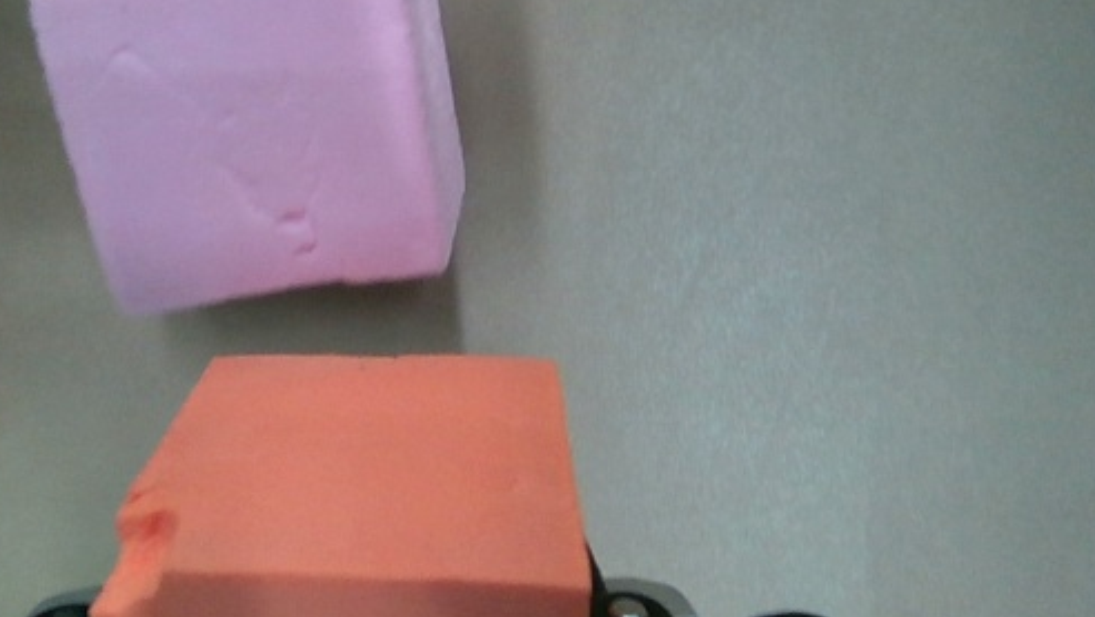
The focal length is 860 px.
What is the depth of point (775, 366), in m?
0.22
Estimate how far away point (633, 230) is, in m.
0.21
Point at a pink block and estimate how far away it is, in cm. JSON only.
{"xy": [254, 105], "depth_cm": 14.8}
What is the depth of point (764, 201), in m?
0.21
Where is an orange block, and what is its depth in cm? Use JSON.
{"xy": [352, 562], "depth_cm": 10.5}
